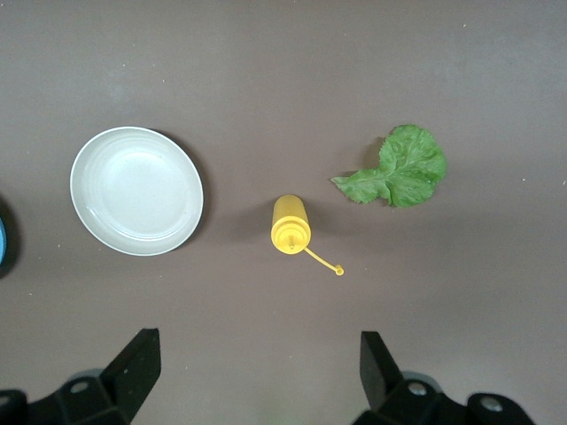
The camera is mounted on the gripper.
After swapping the yellow squeeze bottle at <290, 225> with the leaf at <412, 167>, is the leaf on the left or right side of the yellow squeeze bottle at <290, 225>, as seen by the camera?
=> left
If I push the leaf from its right side, will it move toward the centre or away from the centre of the photo?
=> toward the centre
